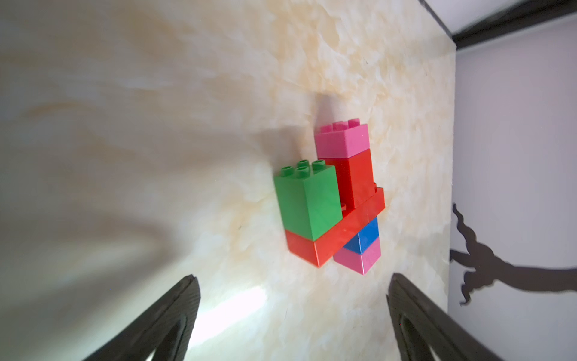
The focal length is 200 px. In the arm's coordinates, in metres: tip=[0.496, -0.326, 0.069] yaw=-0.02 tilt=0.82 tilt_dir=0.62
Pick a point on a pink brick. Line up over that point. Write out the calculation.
Pink brick: pixel (341, 139)
Going straight down, the gripper lands at: (240, 253)
Gap right in the image ≈ 0.074 m
Gap up in the image ≈ 0.073 m
Image right, in the arm's axes = (cos(yaw), sin(yaw)) = (cos(-0.02), sin(-0.02)) = (1.000, -0.020)
Image up, in the arm's axes = (-sin(yaw), cos(yaw)) = (0.020, 1.000)
Move = gap right × image right + gap up × image up = 0.074 × (1.000, -0.020) + 0.073 × (0.020, 1.000) = (0.075, 0.072) m
Goal = tip + move = (0.496, -0.326) + (0.075, 0.072) = (0.571, -0.254) m
Length of the move = √(0.075² + 0.072²) = 0.104 m
Lined up before the move (within 0.02 m)? 0.104 ≥ 0.02, so no
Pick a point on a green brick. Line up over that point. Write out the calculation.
Green brick: pixel (307, 188)
Going straight down, the gripper lands at: (240, 253)
Gap right in the image ≈ 0.032 m
Gap up in the image ≈ 0.040 m
Image right, in the arm's axes = (cos(yaw), sin(yaw)) = (cos(-0.02), sin(-0.02)) = (1.000, -0.020)
Image up, in the arm's axes = (-sin(yaw), cos(yaw)) = (0.020, 1.000)
Move = gap right × image right + gap up × image up = 0.032 × (1.000, -0.020) + 0.040 × (0.020, 1.000) = (0.033, 0.039) m
Goal = tip + move = (0.496, -0.326) + (0.033, 0.039) = (0.529, -0.287) m
Length of the move = √(0.033² + 0.039²) = 0.051 m
Lined up before the move (within 0.02 m)? 0.051 ≥ 0.02, so no
